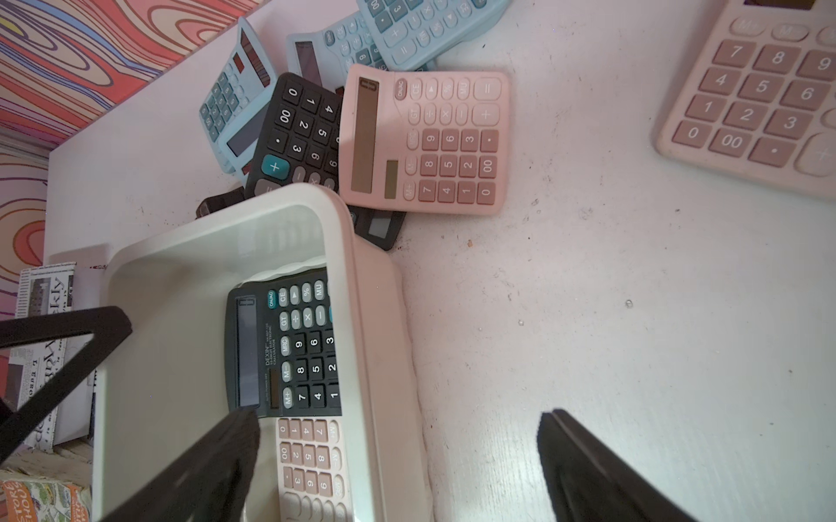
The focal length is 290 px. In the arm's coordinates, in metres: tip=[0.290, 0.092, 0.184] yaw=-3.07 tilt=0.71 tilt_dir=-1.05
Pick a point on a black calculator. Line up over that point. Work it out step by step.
Black calculator: at (297, 149)
Going straight down, the gripper lands at: (475, 355)
Offset right in the image ≈ -0.147 m
Offset up in the image ≈ 0.173 m
Image right, in the arm's axes = (cos(yaw), sin(yaw)) = (cos(-3.07), sin(-3.07)) = (-0.997, -0.072)
Image up, in the arm's axes = (-sin(yaw), cos(yaw)) = (0.072, -0.997)
Move = offset right · image right + offset up · image up = -0.147 · (-0.997, -0.072) + 0.173 · (0.072, -0.997) = (0.159, -0.162) m
Goal = tip + move = (0.290, 0.092) + (0.159, -0.162) = (0.449, -0.070) m
Length of the move = √(0.159² + (-0.162)²) = 0.227 m
Lined up before moving (within 0.02 m)? 0.227 ≥ 0.02, so no
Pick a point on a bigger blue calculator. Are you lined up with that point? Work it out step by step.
Bigger blue calculator: at (323, 53)
Going straight down, the gripper lands at: (475, 355)
Offset right in the image ≈ -0.153 m
Offset up in the image ≈ 0.301 m
Image right, in the arm's axes = (cos(yaw), sin(yaw)) = (cos(-3.07), sin(-3.07)) = (-0.997, -0.072)
Image up, in the arm's axes = (-sin(yaw), cos(yaw)) = (0.072, -0.997)
Move = offset right · image right + offset up · image up = -0.153 · (-0.997, -0.072) + 0.301 · (0.072, -0.997) = (0.174, -0.289) m
Goal = tip + move = (0.290, 0.092) + (0.174, -0.289) = (0.464, -0.197) m
Length of the move = √(0.174² + (-0.289)²) = 0.337 m
Lined up (within 0.02 m)? 0.337 ≥ 0.02, so no
